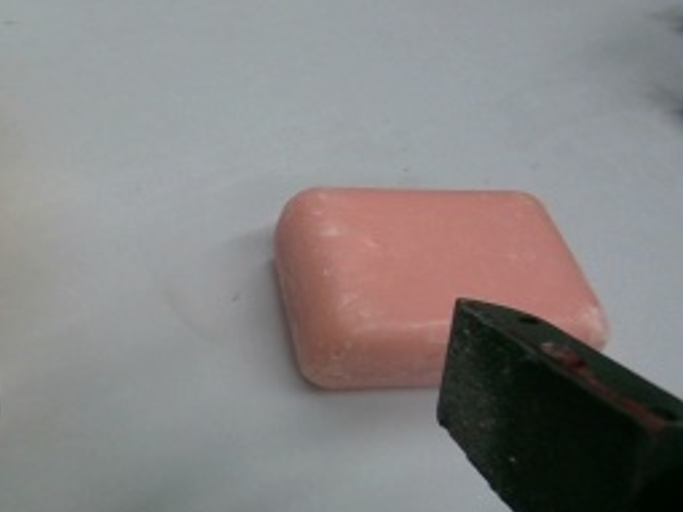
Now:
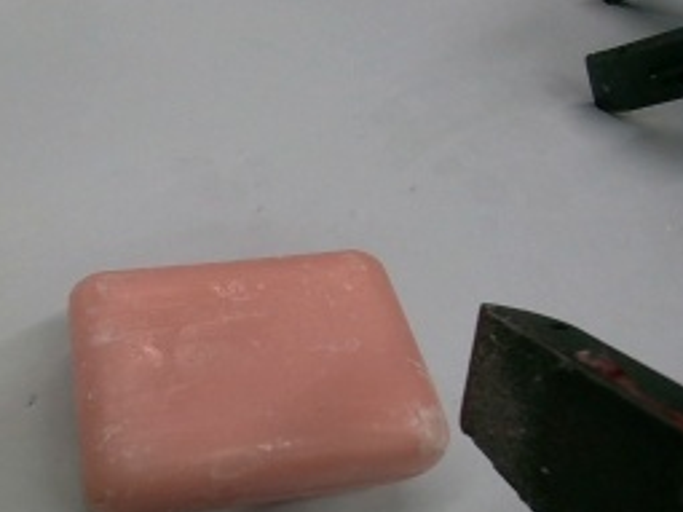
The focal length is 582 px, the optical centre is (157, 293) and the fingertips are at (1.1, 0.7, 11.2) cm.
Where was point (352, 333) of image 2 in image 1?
[527, 248]
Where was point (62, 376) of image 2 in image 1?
[263, 278]
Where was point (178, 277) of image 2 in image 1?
[384, 194]
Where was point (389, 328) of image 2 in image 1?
[556, 248]
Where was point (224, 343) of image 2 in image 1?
[427, 245]
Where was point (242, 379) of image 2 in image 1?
[445, 272]
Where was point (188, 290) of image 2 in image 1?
[394, 205]
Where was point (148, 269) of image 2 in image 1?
[357, 187]
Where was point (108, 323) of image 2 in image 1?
[334, 221]
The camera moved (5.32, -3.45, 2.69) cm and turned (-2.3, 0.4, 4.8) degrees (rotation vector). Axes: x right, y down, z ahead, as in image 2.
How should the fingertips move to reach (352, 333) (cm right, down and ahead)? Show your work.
In image 1: (527, 248)
Lens distortion: small
Without the rotation = (527, 248) rotated by (2.3, -0.4, -4.8) degrees = (517, 194)
Shift in x = 517 - 352 = 165 px
Pixels from centre = 517 - 157 = 360 px
Depth = (focal length * move right - pixels from centre * move ahead) / shift = (582 * 5.32 - 360 * 2.69) / 165 = (3096.24 - 968.4) / 165 = 2127.84 / 165 = 12.9 cm
Right of the camera = (x - centre x) * depth / focal length = (352 - 157) * 12.9 / 582 = 4.3 cm
Down from the camera = (y - centre y) * depth / focal length = (333 - 293) * 12.9 / 582 = 0.9 cm
Offset = (right, down, depth) - fingertips = (4.3, 0.9, 12.9) - (1.1, 0.7, 11.2) = (3.2, 0.2, 1.7) cm
Is that point where the fingertips would close? no
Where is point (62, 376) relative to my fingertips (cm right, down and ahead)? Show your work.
In image 1: (263, 278)
Lens distortion: small
Without the rotation = (263, 278) rotated by (2.3, -0.4, -4.8) degrees = (256, 246)
Shift in x = 256 - 62 = 194 px
Pixels from centre = 256 - 157 = 99 px
Depth = (focal length * move right - pixels from centre * move ahead) / shift = (582 * 5.32 - 99 * 2.69) / 194 = (3096.24 - 266.31) / 194 = 2829.93 / 194 = 14.6 cm
Right of the camera = (x - centre x) * depth / focal length = (62 - 157) * 14.6 / 582 = -2.4 cm
Down from the camera = (y - centre y) * depth / focal length = (376 - 293) * 14.6 / 582 = 2.1 cm
Offset = (right, down, depth) - fingertips = (-2.4, 2.1, 14.6) - (1.1, 0.7, 11.2) = (-3.5, 1.4, 3.4) cm
Is that point where the fingertips would close? no
